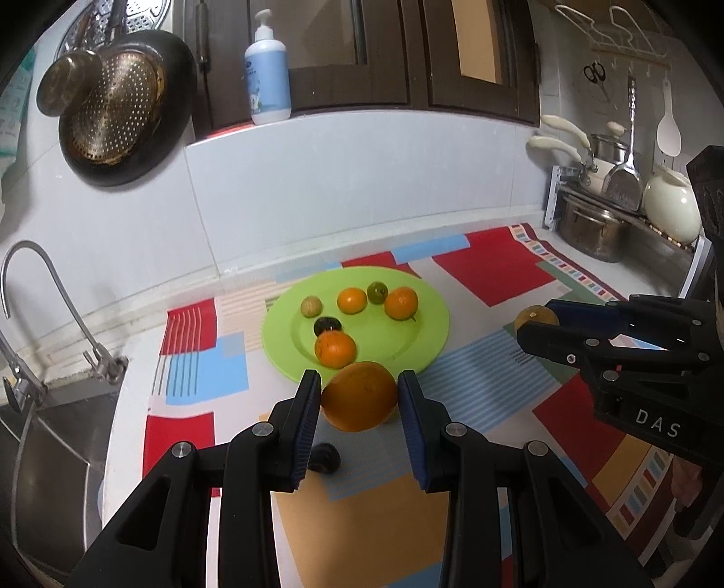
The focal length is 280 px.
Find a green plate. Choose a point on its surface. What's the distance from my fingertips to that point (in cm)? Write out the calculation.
Where the fingertips would meet: pixel (358, 379), depth ≈ 13.1 cm
Green plate: pixel (408, 343), depth ≈ 29.3 cm
Ahead = object depth - fingertip depth = 29.3 - 13.1 = 16.2 cm
Right of the fingertips ≈ 5.3 cm
Down from the fingertips ≈ 0.5 cm
Straight-line distance = √(ahead² + right² + down²) = √(16.2² + 5.3² + 0.5²) = 17.1 cm
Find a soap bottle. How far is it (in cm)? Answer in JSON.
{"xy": [262, 97], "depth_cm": 27.3}
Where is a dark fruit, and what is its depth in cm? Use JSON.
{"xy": [325, 323], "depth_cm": 29.7}
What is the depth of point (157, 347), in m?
0.328
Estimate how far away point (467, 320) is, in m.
0.324
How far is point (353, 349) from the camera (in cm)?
26.6
